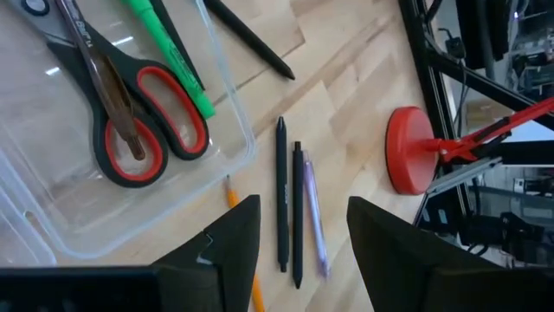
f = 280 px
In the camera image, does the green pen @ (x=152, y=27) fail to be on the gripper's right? yes
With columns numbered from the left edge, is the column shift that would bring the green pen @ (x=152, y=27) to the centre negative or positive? positive
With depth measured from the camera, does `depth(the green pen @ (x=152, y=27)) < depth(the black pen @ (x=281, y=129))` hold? yes
